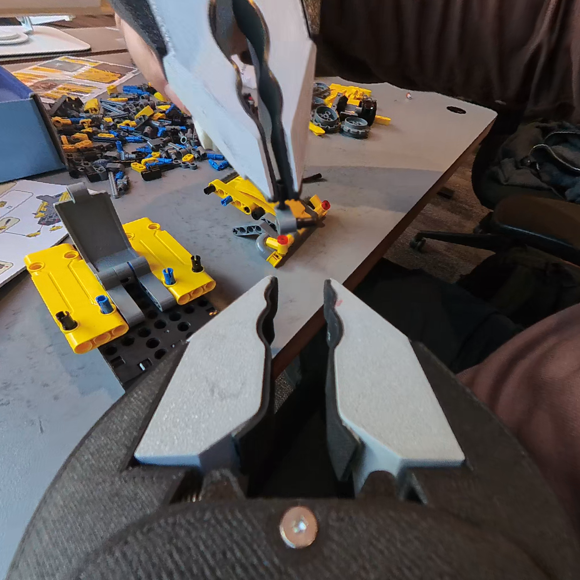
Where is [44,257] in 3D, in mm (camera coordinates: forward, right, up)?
(174, -131, 16)

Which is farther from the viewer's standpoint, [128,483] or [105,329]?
[105,329]

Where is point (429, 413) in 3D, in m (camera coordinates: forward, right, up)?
(0.070, 0.033, -0.029)

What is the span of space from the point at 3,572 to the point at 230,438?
0.393ft

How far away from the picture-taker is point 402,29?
9.27 inches

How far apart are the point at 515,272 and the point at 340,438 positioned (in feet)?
2.630

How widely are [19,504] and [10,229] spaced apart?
0.623 feet

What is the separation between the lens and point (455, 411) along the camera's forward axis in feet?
0.229

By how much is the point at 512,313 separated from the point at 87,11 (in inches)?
38.48

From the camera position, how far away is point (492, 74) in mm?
247

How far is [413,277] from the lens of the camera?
36.1 cm

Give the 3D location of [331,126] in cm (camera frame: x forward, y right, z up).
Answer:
(42.0, 5.6, 21.0)

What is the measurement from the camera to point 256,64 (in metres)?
0.161

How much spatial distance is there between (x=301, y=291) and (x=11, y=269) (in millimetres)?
181

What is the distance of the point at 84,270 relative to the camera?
16.9cm

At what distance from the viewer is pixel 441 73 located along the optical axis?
0.839ft

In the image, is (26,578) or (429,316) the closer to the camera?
(26,578)

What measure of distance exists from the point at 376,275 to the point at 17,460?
0.323 metres

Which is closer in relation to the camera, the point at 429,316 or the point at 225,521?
the point at 225,521

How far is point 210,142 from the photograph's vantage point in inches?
6.75

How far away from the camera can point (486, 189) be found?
3.114ft

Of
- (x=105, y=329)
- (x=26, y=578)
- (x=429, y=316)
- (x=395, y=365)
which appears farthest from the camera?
(x=429, y=316)

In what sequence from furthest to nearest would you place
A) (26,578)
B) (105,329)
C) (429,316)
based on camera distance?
(429,316), (105,329), (26,578)
